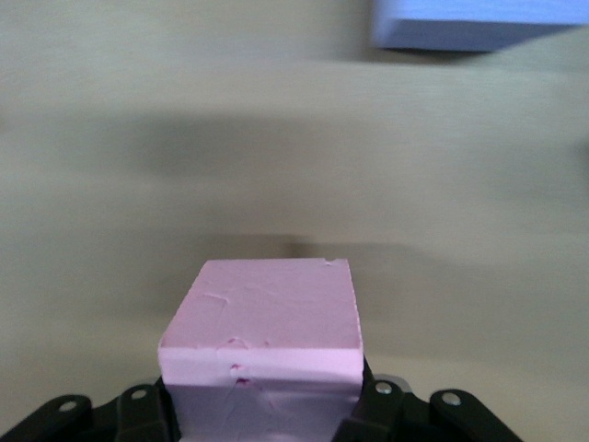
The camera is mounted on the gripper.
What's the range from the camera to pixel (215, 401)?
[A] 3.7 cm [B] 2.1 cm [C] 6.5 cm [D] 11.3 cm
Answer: D
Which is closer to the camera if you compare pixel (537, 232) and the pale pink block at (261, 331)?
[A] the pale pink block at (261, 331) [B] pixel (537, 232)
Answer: A
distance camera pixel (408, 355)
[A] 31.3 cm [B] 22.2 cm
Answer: B
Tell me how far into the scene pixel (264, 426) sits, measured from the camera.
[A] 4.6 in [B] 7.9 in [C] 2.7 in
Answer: A
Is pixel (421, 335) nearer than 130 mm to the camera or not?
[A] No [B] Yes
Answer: A
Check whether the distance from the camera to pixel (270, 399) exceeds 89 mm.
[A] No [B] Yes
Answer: B
